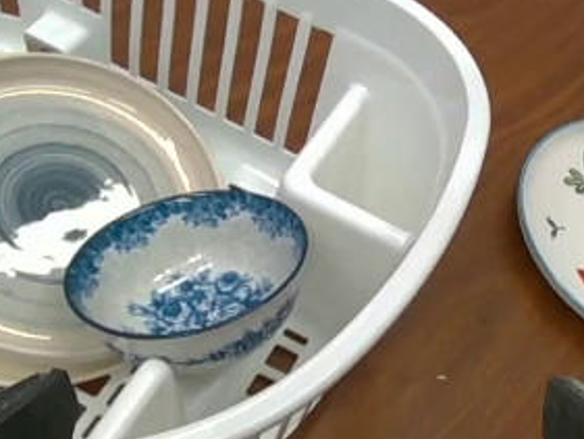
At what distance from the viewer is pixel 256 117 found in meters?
0.526

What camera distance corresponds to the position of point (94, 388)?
44.5cm

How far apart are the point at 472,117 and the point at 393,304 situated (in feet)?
0.382

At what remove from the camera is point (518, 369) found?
0.488 metres

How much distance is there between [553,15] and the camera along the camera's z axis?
70.6cm

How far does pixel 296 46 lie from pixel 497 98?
0.738 ft

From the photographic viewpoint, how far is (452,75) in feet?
1.337

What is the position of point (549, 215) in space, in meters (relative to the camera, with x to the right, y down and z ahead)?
(0.180, -0.003, 0.556)

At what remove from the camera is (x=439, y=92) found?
42.0 centimetres

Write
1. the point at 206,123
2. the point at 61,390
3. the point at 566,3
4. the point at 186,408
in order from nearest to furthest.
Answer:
1. the point at 61,390
2. the point at 186,408
3. the point at 206,123
4. the point at 566,3

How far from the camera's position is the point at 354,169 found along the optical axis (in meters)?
0.479

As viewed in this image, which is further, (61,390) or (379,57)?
(379,57)

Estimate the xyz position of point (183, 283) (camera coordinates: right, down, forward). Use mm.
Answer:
(-58, 35, 446)

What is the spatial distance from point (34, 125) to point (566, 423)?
0.410 metres

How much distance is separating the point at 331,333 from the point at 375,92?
0.140 m

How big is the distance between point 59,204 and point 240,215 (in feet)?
0.345

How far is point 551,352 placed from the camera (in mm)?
498

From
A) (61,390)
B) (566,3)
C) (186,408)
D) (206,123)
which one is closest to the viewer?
(61,390)

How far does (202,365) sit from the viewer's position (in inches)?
14.51

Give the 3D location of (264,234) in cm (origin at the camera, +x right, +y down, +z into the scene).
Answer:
(-1.4, 0.8, 43.3)

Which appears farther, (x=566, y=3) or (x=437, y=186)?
(x=566, y=3)

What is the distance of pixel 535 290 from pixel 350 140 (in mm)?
168
